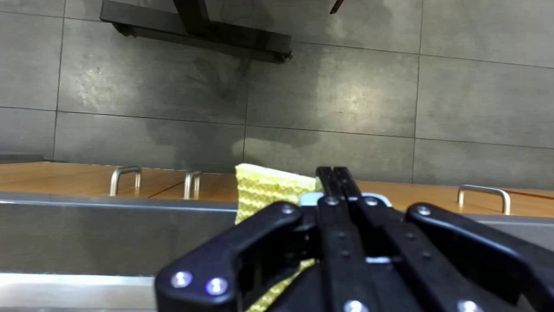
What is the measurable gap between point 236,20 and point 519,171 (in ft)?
3.903

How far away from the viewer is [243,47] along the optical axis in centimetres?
103.8

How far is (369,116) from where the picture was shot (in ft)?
3.734

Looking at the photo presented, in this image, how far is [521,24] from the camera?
1.200m

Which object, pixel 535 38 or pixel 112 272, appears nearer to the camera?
pixel 112 272

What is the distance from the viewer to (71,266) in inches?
8.33

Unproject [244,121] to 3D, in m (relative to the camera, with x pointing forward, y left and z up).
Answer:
(1.092, 0.112, 0.119)

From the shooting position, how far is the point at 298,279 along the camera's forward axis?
8.8 centimetres

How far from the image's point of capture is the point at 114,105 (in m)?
1.053

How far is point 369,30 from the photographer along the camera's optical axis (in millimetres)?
1139

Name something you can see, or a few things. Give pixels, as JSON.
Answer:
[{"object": "wooden cabinet fronts", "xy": [78, 177]}, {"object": "yellow sponge", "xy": [270, 189]}]

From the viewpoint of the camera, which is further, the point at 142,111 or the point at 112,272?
the point at 142,111

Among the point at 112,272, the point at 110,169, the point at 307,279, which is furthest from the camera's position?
the point at 110,169

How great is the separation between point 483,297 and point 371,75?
1.152 m

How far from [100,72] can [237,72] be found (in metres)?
0.451

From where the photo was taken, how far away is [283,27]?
1.109 metres

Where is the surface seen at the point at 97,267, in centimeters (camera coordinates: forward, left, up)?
(21.3, 12.1, -7.5)

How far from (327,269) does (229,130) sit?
1.027 m
